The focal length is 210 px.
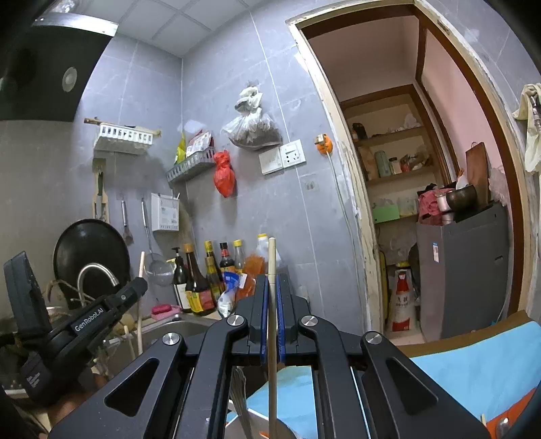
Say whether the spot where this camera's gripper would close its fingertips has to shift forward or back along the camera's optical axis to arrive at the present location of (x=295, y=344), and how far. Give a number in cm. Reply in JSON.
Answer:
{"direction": "back", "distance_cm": 6.0}

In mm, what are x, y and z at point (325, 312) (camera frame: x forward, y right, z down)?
(674, 201, 308)

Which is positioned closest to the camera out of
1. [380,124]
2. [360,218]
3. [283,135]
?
[360,218]

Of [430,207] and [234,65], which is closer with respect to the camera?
[234,65]

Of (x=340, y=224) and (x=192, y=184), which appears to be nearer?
(x=340, y=224)

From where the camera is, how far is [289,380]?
26.2 centimetres

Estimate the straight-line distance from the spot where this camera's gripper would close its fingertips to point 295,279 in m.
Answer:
0.623

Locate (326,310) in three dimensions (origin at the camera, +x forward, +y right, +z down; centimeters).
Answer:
(67.1, 20.4, 29.9)

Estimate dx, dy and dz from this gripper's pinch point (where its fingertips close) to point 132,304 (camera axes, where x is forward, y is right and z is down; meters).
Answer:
(0.037, -0.138, 0.043)

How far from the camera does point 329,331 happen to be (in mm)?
70

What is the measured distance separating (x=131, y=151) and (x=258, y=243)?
2.196 feet

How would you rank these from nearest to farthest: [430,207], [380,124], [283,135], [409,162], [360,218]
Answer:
[360,218] → [283,135] → [430,207] → [409,162] → [380,124]

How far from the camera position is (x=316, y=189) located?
0.671 metres

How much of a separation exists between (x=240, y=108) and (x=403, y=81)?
183.8 centimetres

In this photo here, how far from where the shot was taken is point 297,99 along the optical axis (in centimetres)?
67.4

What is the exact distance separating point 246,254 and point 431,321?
3.920 feet

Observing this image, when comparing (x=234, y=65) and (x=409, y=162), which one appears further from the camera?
(x=409, y=162)

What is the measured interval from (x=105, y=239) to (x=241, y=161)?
0.605 meters

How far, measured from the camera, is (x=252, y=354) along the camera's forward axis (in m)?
0.066

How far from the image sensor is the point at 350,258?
2.067ft

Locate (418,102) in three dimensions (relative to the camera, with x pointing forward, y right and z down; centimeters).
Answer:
(130.7, 140.2, -115.1)

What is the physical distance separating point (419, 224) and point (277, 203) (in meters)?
1.011

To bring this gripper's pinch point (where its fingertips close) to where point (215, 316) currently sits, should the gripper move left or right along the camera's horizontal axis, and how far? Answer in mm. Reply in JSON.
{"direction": "left", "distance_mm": 186}

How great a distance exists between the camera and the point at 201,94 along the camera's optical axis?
3.037 feet

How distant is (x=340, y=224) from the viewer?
0.640m

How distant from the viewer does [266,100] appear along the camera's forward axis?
2.412 feet

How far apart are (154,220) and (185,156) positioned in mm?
316
